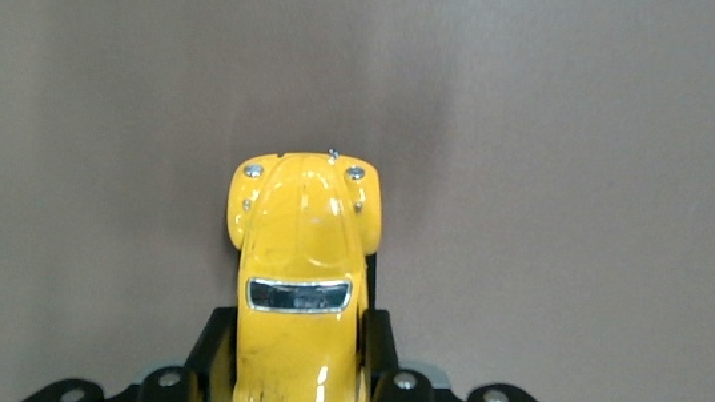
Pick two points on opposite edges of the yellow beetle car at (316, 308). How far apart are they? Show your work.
Actual size ≈ 3.7 cm
Opposite edges: (239, 312), (367, 307)
Size in the image = √((367 − 239)² + (312 − 307)²) = 128 px
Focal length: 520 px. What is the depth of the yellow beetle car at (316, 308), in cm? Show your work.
Depth = focal length × actual size / size in the image = 520 × 3.7 / 128 = 15.0 cm
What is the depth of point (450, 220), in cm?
18.0
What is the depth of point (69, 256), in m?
0.182
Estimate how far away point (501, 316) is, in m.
0.183
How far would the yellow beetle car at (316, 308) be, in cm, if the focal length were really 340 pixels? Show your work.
Depth = focal length × actual size / size in the image = 340 × 3.7 / 128 = 9.8 cm
